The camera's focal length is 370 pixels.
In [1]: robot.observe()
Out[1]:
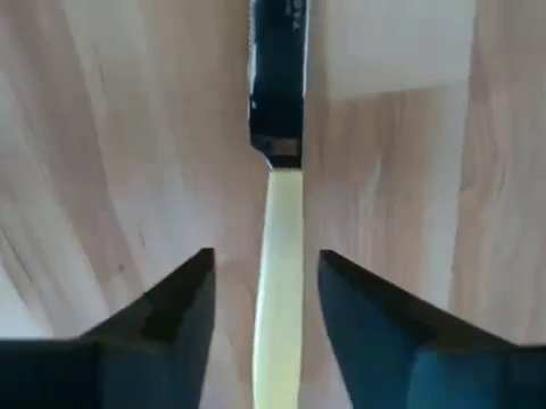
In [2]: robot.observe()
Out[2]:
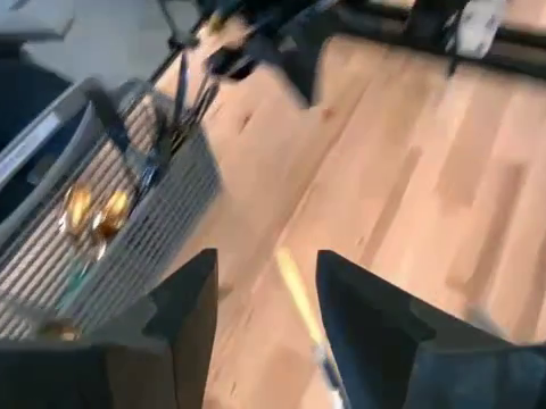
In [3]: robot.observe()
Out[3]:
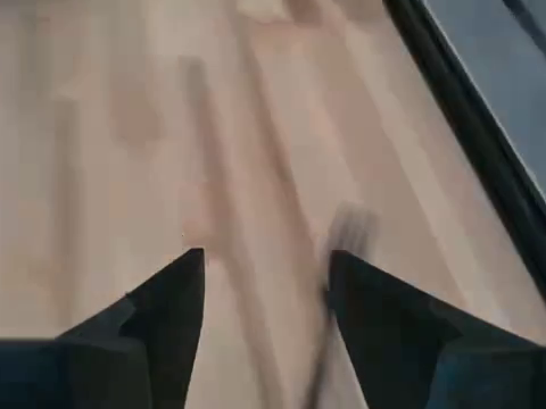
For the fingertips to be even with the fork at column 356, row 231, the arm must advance 0.140 m.
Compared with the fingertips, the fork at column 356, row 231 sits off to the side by 0.075 m right.
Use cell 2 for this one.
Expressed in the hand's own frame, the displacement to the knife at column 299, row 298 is 0.061 m right, 0.189 m down and 0.251 m forward.
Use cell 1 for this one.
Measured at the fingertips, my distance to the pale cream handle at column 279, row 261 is 0.005 m.
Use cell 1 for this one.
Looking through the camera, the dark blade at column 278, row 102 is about 0.097 m away.
